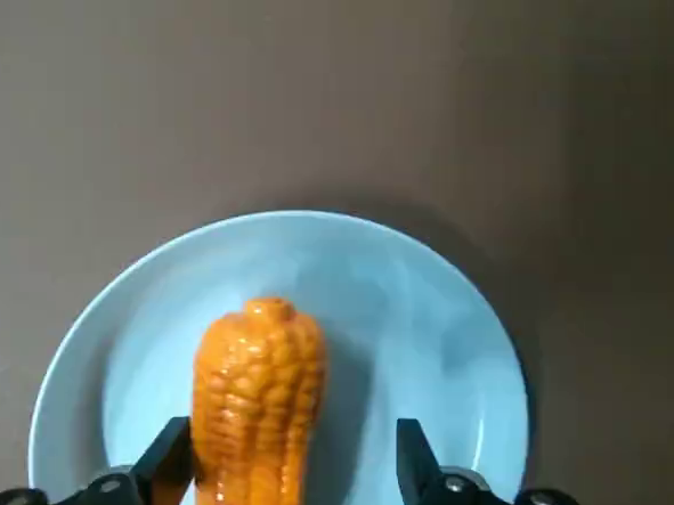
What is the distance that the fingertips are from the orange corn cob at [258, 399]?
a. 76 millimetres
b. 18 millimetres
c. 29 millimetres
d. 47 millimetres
c. 29 millimetres
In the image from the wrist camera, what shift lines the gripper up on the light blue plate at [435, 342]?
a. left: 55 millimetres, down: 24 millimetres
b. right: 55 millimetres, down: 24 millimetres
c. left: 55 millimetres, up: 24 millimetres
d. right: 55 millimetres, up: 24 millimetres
d. right: 55 millimetres, up: 24 millimetres
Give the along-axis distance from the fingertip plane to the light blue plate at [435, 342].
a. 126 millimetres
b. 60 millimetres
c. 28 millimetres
c. 28 millimetres
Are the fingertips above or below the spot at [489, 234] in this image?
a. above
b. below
b. below
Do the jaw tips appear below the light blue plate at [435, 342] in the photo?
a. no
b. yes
b. yes
